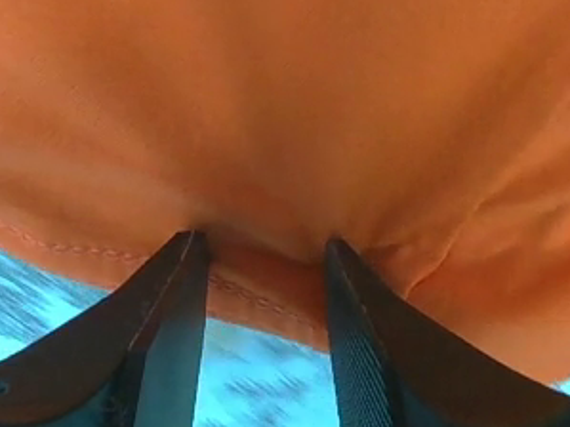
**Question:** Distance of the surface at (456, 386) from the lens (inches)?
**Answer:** 3.0

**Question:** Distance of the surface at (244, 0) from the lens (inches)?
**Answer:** 4.6

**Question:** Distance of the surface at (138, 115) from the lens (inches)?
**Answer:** 5.2

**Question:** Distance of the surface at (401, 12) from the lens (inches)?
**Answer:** 4.6

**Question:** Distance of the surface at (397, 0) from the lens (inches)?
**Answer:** 4.5

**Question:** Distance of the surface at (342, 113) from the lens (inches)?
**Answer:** 5.1

